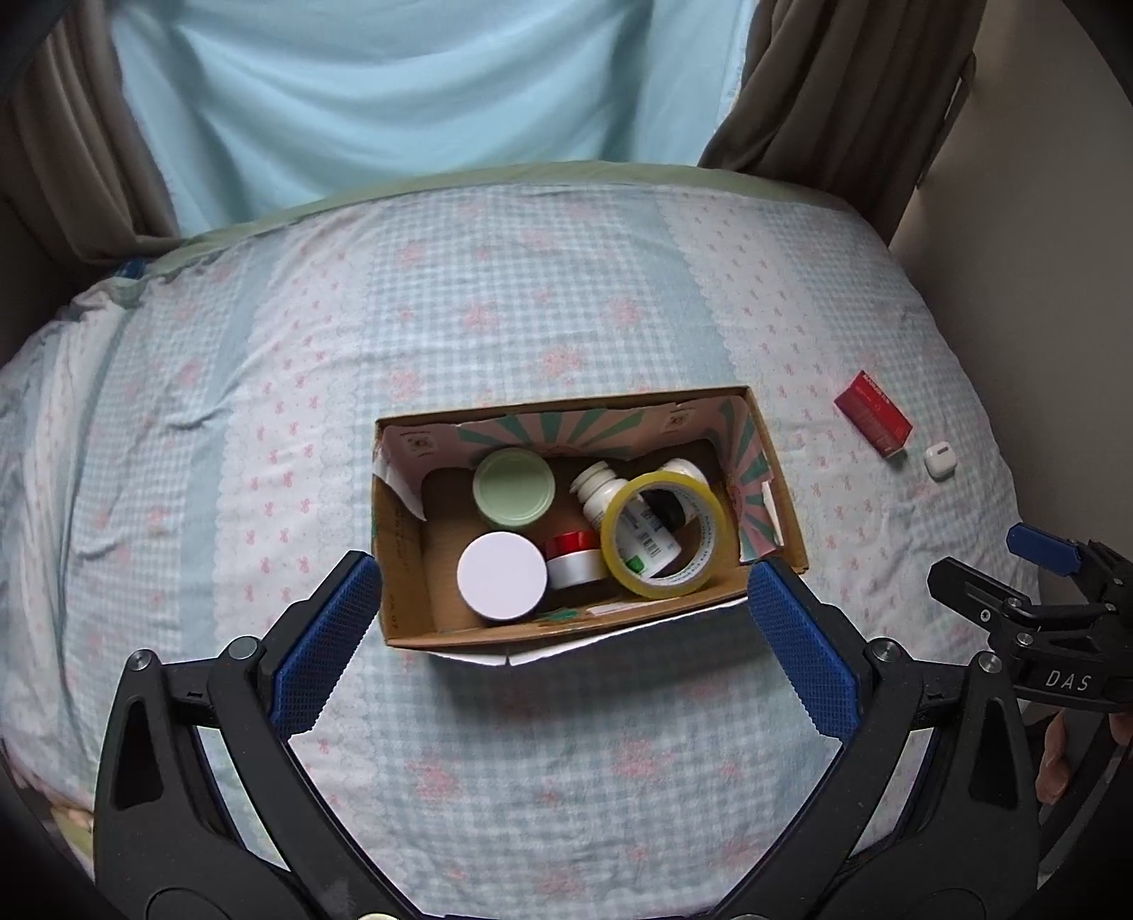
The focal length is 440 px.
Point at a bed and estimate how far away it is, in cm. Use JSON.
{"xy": [213, 425], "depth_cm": 40.6}
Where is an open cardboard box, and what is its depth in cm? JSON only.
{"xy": [408, 588], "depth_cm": 31.0}
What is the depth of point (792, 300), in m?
0.537
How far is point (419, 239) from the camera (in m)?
0.544
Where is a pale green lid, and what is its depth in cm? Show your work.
Location: (514, 487)
Edges: (475, 500), (553, 474)
Apparent span = √((553 − 475)² + (500 − 474)²) = 82 px
Physical span ≈ 7.0 cm
Distance from the camera = focal length × physical span ÷ apparent span = 440 × 7.0 ÷ 82 = 37.6 cm
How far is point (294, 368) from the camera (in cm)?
44.8
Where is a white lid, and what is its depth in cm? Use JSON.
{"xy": [501, 575], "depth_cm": 31.6}
